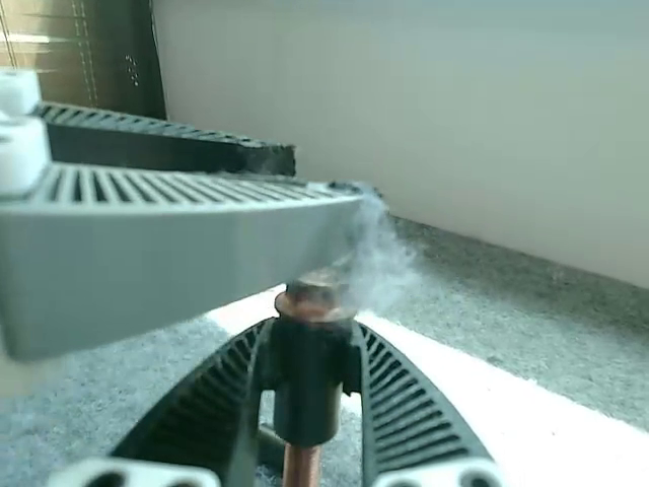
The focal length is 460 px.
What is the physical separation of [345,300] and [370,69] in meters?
0.433

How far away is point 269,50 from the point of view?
562mm

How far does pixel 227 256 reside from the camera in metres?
0.073

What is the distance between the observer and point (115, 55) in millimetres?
664

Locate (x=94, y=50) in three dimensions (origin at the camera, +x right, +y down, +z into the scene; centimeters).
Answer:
(-34.1, -27.4, 64.8)

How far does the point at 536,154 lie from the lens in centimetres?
42.4

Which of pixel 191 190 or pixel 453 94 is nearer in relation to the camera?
pixel 191 190

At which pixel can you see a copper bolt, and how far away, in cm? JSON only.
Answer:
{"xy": [309, 301], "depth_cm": 10.8}

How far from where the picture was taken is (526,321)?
364mm

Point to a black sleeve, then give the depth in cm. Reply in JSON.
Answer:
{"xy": [304, 380], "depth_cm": 11.3}

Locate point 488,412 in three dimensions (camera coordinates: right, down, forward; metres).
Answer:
(0.093, 0.103, 0.281)

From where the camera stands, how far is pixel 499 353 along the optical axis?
12.95 inches

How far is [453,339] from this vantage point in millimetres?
342

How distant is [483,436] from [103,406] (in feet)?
0.740

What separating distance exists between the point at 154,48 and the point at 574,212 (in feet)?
2.012

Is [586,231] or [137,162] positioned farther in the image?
[586,231]

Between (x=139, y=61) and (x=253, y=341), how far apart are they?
696 mm

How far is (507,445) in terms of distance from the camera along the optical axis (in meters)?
0.261

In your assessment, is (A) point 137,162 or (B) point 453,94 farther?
(B) point 453,94
